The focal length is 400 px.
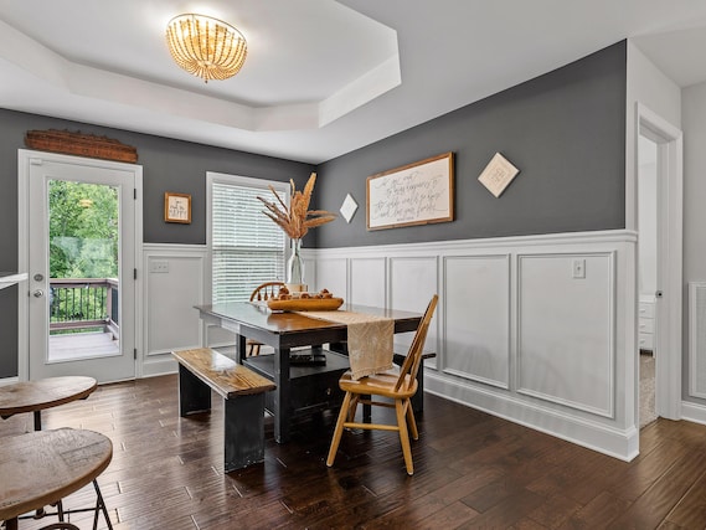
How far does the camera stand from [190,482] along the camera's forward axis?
2.03m

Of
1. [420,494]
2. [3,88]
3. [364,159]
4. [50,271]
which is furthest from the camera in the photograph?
[364,159]

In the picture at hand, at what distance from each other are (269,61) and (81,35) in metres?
1.23

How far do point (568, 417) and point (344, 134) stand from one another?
10.1 feet

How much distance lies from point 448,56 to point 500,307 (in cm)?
180

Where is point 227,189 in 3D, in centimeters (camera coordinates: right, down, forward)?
(-143, -86, 456)

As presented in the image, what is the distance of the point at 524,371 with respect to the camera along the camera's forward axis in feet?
9.52

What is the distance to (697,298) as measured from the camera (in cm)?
291

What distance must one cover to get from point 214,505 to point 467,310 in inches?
89.4

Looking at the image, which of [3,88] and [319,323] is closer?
[319,323]

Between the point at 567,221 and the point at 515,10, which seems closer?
the point at 515,10

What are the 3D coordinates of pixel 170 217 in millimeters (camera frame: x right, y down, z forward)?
(-1887, -488, 4134)

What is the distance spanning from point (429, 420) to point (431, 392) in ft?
2.17

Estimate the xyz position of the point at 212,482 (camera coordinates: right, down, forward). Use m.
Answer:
(-0.71, 1.10, 2.04)

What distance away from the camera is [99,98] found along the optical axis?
316cm

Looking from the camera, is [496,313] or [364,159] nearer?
[496,313]

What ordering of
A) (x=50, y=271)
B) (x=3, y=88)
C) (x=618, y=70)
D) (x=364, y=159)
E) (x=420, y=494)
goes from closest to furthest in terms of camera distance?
(x=420, y=494) → (x=618, y=70) → (x=3, y=88) → (x=50, y=271) → (x=364, y=159)

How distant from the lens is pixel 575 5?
2.11m

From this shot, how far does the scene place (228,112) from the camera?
12.4ft

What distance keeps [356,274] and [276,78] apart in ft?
7.05

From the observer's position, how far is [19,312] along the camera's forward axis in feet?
11.1

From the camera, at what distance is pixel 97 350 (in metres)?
3.73

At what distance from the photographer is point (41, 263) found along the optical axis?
11.4 feet
